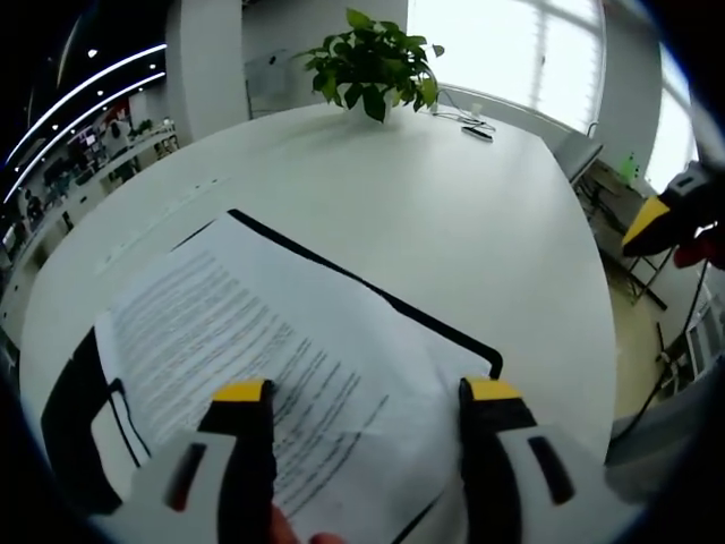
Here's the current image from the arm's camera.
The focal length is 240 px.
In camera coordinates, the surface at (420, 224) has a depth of 9.5in.
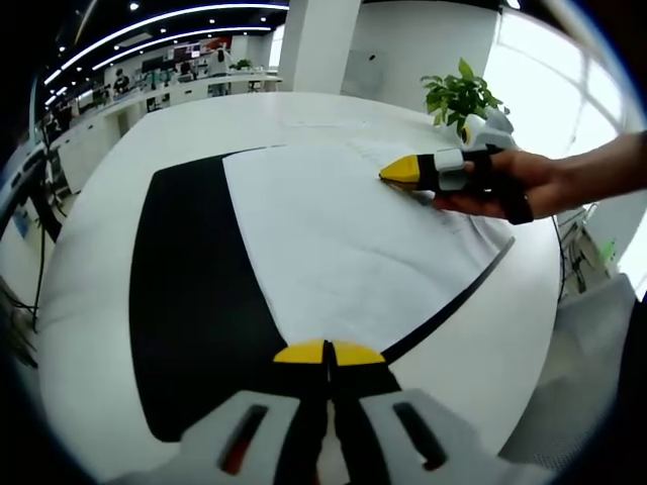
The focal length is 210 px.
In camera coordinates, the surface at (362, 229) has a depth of 7.7in.
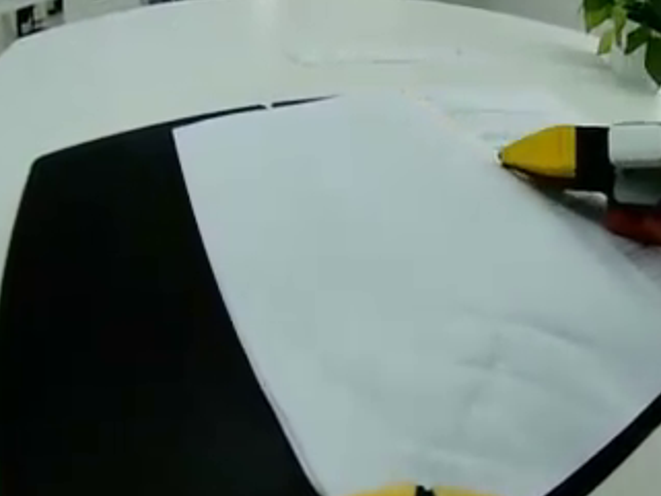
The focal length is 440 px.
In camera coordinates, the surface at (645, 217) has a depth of 7.6in.
